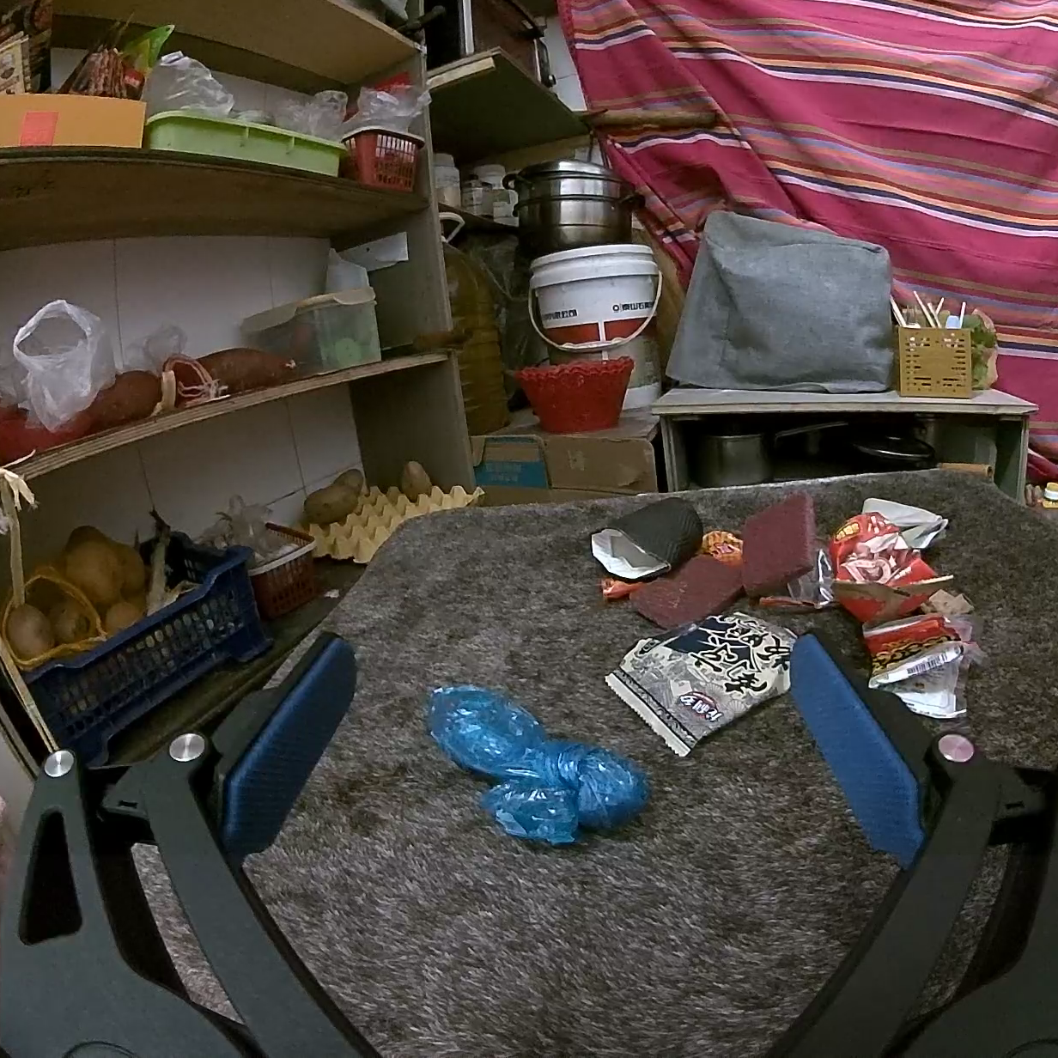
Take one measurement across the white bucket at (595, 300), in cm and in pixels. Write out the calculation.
Real span ~ 27.9 cm
Opposite edges: (532, 326), (653, 326)
Apparent span = 653 - 532 = 121 px
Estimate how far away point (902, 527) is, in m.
0.398
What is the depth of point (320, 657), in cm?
9.3
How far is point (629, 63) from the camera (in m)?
1.086
